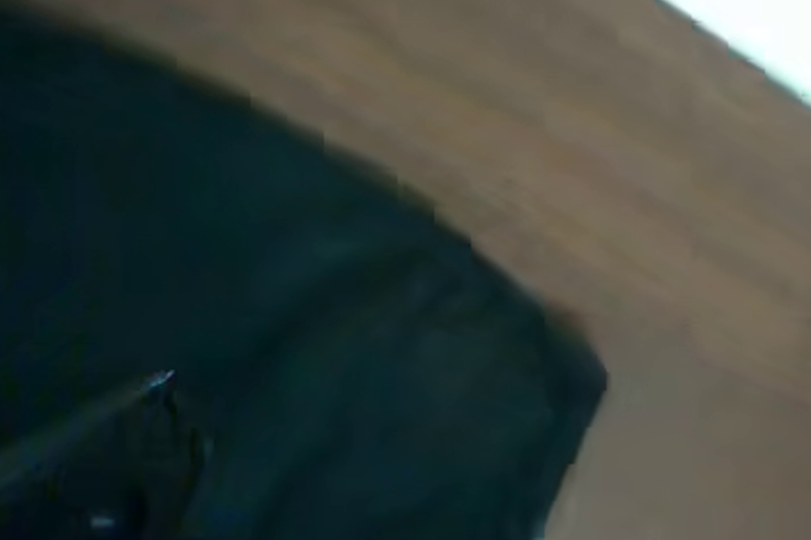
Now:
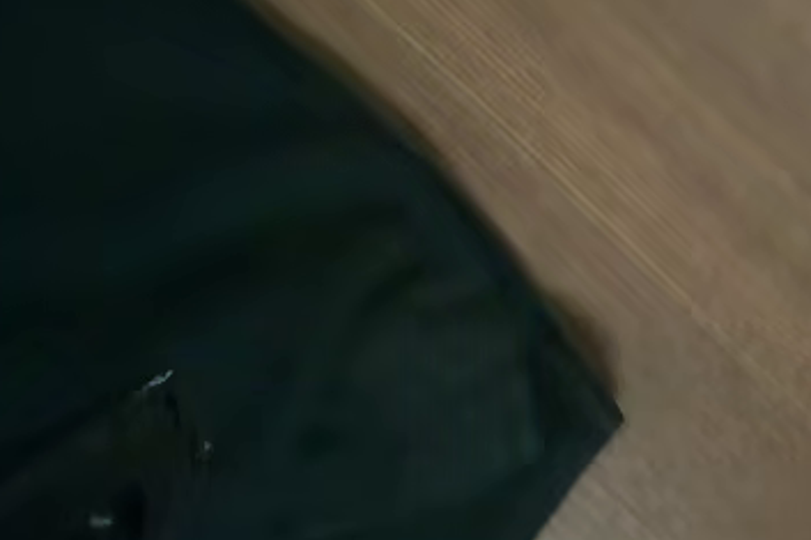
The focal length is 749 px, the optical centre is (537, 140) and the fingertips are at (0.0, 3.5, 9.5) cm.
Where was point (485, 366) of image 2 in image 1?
[498, 356]
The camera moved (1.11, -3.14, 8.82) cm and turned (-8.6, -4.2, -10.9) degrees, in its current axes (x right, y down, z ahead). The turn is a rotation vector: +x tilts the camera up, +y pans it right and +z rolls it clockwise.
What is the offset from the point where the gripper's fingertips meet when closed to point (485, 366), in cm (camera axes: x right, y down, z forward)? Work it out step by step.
Same point in image 1: (498, 356)
Lens distortion: small
With the camera's turn undone = (498, 356) rotated by (8.6, 4.2, 10.9) degrees = (525, 233)
Parallax in y = 233 - 366 = -133 px
Pixels from centre = 233 - 140 = 93 px
Depth = (focal length · move down - pixels from centre · move ahead) / parallax = (749 · (-3.14) - 93 · 8.82) / (-133) = (-2351.86 - 820.26) / (-133) = -3172.12 / (-133) = 23.9 cm
Right of the camera = (x - centre x) · depth / focal length = (485 - 537) · 23.9 / 749 = -1.7 cm
Down from the camera = (y - centre y) · depth / focal length = (366 - 140) · 23.9 / 749 = 7.2 cm
Offset = (right, down, depth) - fingertips = (-1.7, 7.2, 23.9) - (0.0, 3.5, 9.5) = (-1.7, 3.7, 14.4) cm
If I closed now, would that point be between the fingertips? no
